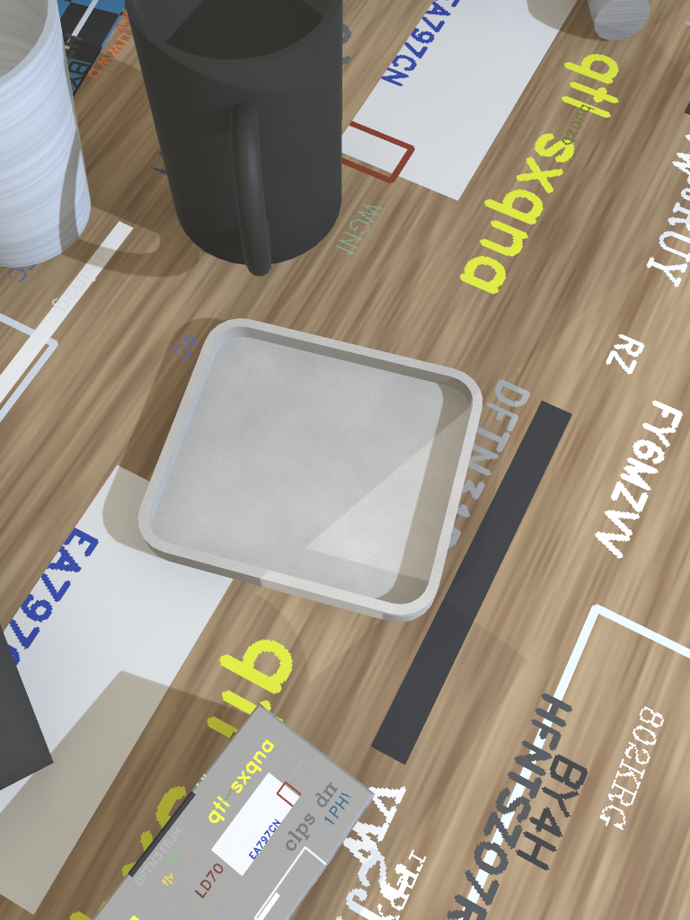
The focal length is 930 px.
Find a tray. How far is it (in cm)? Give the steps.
Pixel: (314, 469)
Opposite edges: (170, 432), (458, 504)
Span in the image = √((458 - 170)² + (504 - 432)²) = 297 px
Physical span ≈ 11.7 cm
Distance = focal length × physical span / span in the image = 930 × 11.7 / 297 = 36.6 cm
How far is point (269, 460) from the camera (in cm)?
37.5
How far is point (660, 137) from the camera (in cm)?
44.9
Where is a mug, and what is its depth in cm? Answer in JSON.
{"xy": [243, 106], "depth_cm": 32.7}
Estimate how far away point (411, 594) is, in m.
0.353
